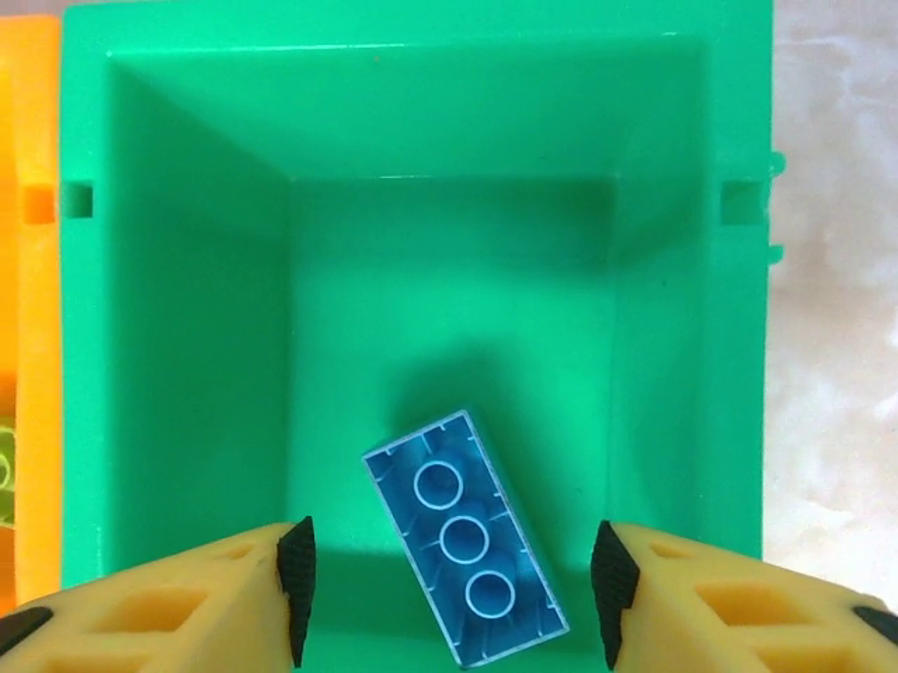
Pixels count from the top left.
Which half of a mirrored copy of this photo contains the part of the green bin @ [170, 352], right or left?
right
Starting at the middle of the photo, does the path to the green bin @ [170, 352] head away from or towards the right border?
away from
